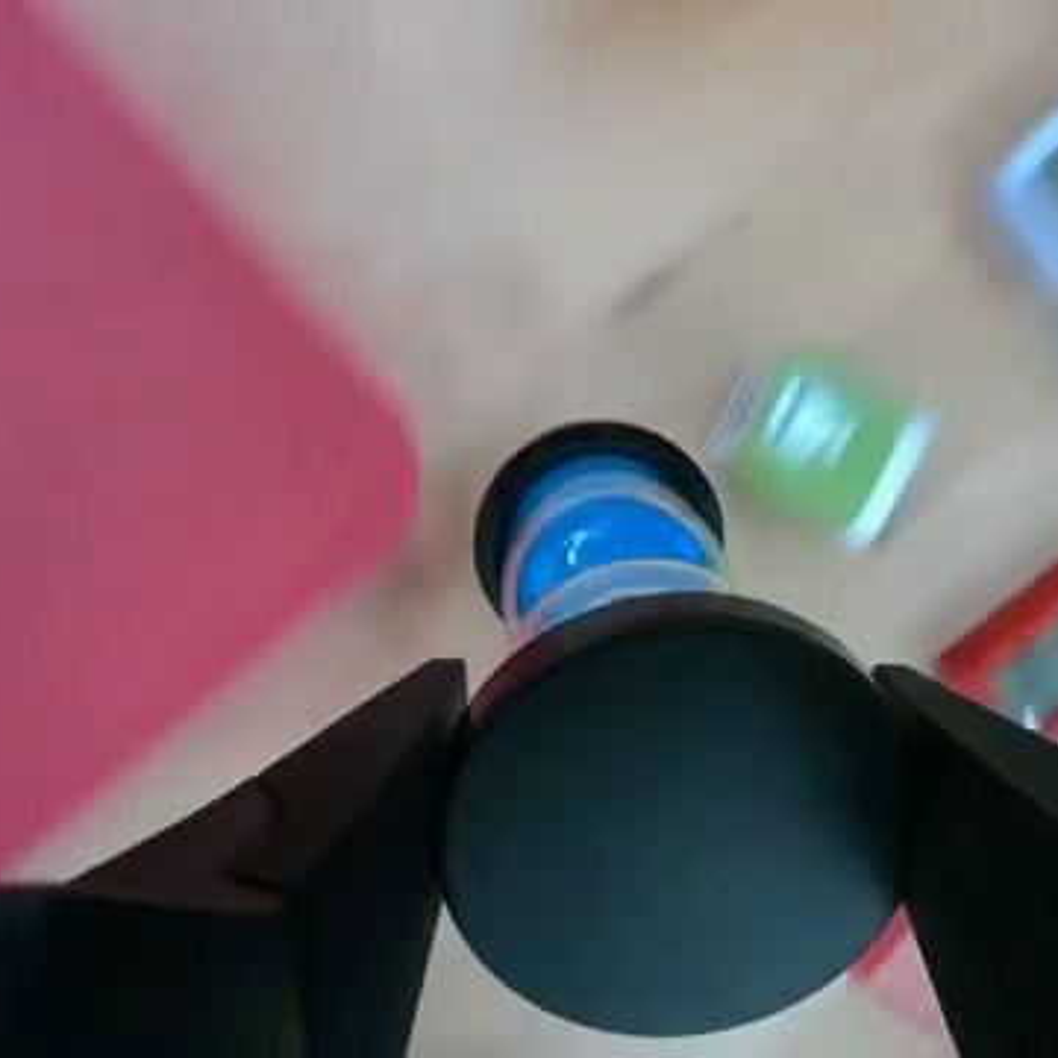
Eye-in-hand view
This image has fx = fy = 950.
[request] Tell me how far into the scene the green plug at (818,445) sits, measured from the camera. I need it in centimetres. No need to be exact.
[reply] about 21 centimetres
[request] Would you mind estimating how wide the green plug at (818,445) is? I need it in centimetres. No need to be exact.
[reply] about 3 centimetres
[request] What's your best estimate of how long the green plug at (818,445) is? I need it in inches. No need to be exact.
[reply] about 2 inches
